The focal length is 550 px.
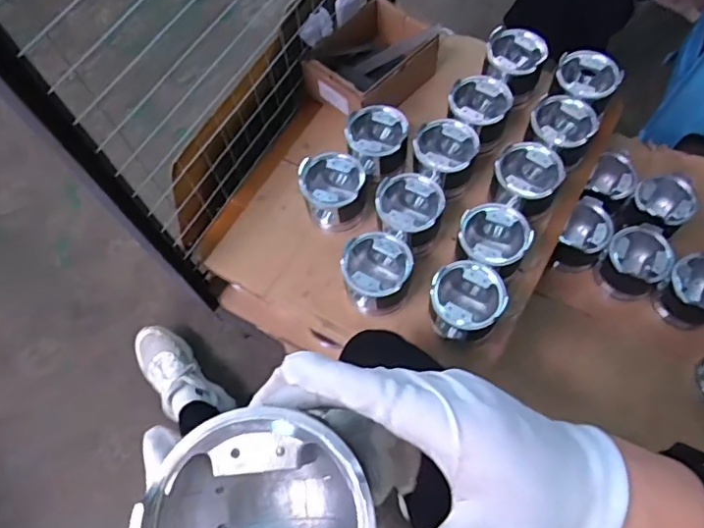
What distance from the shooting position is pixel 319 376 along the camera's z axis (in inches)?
9.77

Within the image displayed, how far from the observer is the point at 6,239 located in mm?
1255

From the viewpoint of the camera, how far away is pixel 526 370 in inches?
37.92

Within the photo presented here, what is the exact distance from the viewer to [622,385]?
0.865 metres

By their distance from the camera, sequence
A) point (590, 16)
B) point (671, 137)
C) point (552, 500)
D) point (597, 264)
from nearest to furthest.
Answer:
point (552, 500), point (597, 264), point (590, 16), point (671, 137)

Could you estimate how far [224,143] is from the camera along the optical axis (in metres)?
0.864

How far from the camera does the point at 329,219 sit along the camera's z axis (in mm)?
847

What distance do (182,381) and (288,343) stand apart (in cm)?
23.3

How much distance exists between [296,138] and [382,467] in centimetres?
78.1

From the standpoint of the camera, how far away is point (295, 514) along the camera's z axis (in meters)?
0.294

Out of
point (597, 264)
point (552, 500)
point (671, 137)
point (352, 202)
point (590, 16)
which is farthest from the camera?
point (671, 137)

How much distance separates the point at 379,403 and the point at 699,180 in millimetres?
1059

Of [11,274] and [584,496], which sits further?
[11,274]

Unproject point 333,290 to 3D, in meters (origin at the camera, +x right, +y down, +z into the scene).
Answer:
(-0.029, 0.041, 0.870)

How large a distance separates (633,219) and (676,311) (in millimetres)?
169

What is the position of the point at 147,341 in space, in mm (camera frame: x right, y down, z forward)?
(-403, 152, 1087)

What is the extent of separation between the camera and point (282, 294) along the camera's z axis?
33.97 inches

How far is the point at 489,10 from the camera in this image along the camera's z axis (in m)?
1.496

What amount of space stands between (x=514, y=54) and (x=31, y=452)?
46.95 inches

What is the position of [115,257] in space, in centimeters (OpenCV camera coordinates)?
(-51.5, -1.4, 120.1)

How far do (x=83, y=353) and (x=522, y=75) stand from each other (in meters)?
1.026

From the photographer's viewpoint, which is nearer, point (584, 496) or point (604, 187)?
point (584, 496)

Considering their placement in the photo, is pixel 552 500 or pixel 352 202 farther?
pixel 352 202
